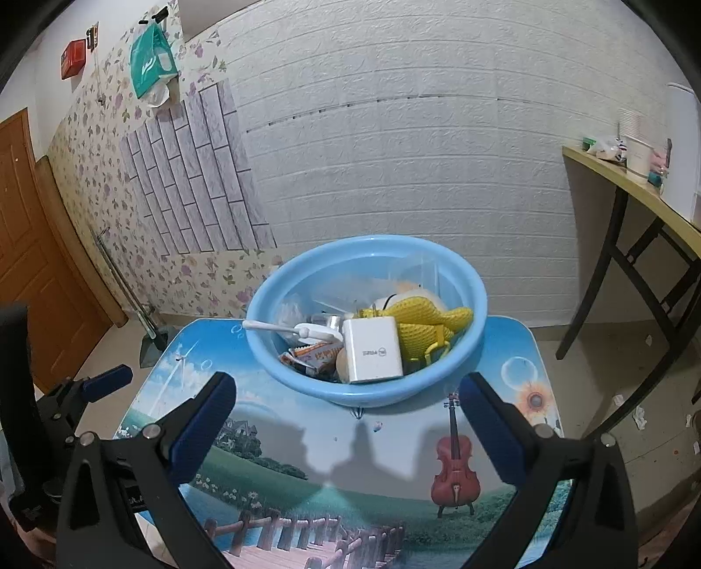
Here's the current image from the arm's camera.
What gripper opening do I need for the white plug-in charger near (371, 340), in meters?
roughly 0.038 m

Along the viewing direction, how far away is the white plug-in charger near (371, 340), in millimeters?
roughly 182 mm

